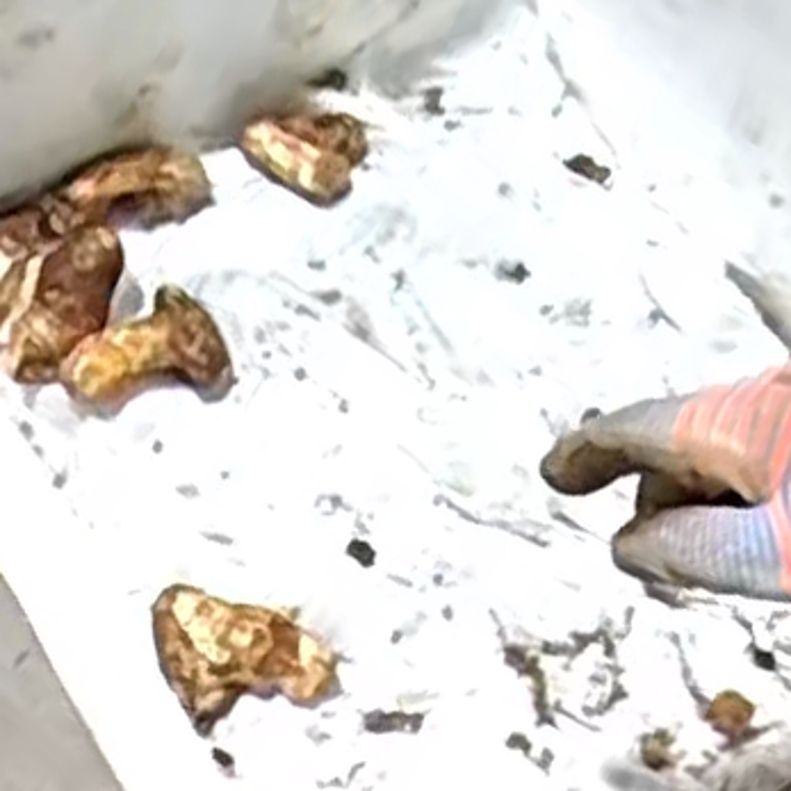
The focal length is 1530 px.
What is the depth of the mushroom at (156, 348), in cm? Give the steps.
Edge pixels: (59, 372), (233, 372)
True size ≈ 9.0 cm
Size in the image = 233 − 59 = 174 px
Distance = focal length × true size ÷ size in the image = 1530 × 9.0 ÷ 174 = 79.1 cm
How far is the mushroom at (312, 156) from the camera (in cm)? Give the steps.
Edge pixels: (240, 148), (367, 148)
True size ≈ 7.0 cm
Size in the image = 367 − 240 = 127 px
Distance = focal length × true size ÷ size in the image = 1530 × 7.0 ÷ 127 = 84.3 cm
